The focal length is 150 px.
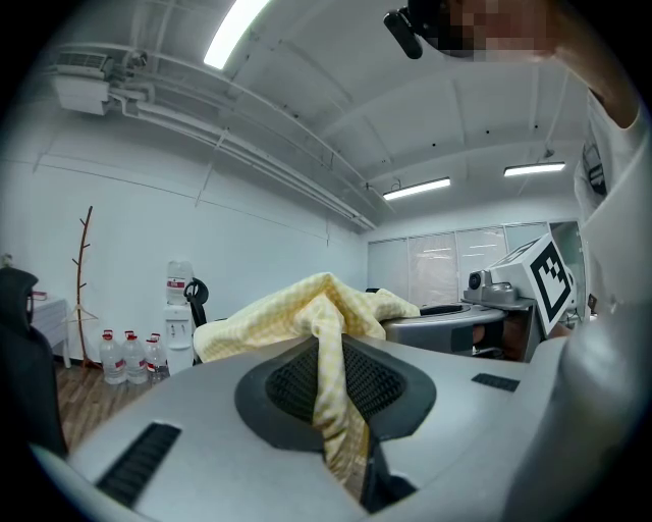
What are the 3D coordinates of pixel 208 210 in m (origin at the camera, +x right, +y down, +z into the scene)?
(-1.479, -0.615, 1.584)

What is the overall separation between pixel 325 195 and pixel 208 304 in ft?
7.700

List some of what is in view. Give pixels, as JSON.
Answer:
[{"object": "cloth", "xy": [331, 377]}]

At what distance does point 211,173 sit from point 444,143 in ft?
12.274

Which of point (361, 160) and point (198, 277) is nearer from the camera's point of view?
point (198, 277)

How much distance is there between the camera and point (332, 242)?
10.892 ft

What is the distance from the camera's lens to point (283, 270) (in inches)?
94.02

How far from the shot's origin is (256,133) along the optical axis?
1897mm

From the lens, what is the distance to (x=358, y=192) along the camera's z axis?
3126mm

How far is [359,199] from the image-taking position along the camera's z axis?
3.720 m

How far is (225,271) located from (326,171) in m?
2.708

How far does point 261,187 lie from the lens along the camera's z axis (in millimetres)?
2148

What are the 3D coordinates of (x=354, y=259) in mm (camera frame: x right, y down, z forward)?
(666, -14, 3868)

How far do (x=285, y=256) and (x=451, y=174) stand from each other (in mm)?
3732

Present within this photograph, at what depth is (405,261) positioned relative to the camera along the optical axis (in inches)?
129.26

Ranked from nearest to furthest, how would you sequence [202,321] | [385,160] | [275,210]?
[202,321], [275,210], [385,160]

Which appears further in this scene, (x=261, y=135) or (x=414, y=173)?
(x=414, y=173)

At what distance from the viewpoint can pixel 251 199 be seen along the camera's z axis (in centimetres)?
202.4
